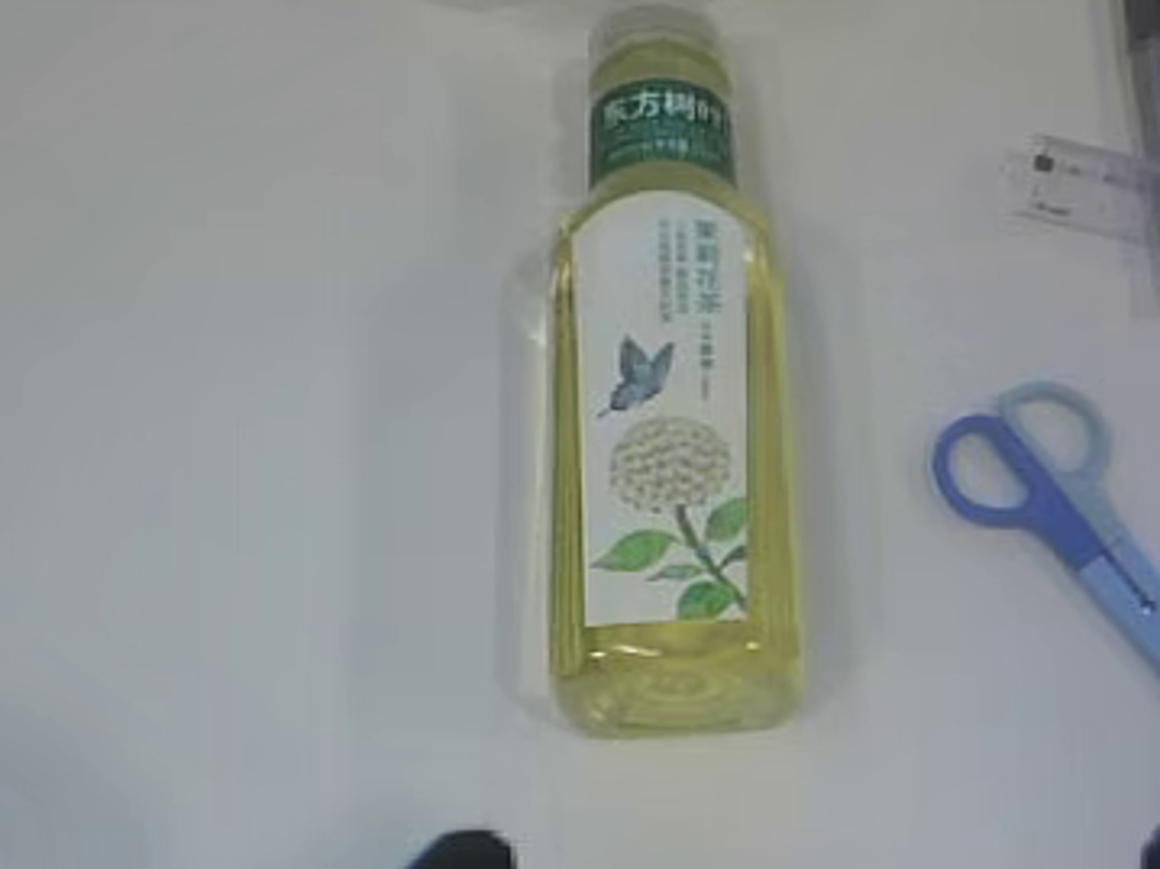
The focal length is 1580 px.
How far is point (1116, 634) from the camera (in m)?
0.429
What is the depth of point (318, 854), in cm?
39.7
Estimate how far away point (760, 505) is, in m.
0.378
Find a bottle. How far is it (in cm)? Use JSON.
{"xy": [673, 579], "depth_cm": 36.4}
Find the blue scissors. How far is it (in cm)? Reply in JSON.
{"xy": [1061, 508], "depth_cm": 43.7}
